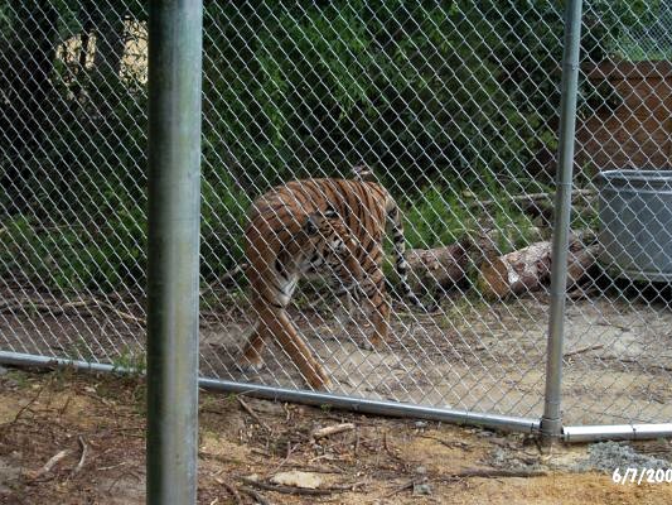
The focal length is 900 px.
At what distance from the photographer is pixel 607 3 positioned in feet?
25.9

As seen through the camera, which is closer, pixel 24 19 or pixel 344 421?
pixel 344 421

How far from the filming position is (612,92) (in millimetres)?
8619

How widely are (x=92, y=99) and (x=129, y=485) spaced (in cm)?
426

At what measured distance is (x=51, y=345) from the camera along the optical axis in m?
5.53

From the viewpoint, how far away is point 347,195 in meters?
6.13

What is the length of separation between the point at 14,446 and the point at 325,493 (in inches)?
55.0

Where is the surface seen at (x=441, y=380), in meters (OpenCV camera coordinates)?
(0.60, 0.72, 5.11)

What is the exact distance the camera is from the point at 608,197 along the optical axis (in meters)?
6.87

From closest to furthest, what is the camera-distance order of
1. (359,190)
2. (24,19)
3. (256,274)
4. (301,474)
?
(301,474), (256,274), (359,190), (24,19)

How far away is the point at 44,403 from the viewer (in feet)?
14.5

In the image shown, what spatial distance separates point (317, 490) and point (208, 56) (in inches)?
152

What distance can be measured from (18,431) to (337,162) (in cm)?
474

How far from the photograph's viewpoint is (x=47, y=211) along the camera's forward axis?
680 centimetres

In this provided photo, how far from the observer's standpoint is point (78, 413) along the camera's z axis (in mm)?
4292

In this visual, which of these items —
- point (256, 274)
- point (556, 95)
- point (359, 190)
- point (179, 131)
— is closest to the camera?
point (179, 131)

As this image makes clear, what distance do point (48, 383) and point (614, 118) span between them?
635cm

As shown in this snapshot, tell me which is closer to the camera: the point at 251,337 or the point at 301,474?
the point at 301,474

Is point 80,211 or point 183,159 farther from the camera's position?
point 80,211

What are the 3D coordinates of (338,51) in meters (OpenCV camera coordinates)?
(0.02, -1.56, 6.98)

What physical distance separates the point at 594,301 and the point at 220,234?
114 inches

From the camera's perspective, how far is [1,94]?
7748 millimetres

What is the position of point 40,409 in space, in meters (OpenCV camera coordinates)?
(-1.42, 0.75, 4.33)
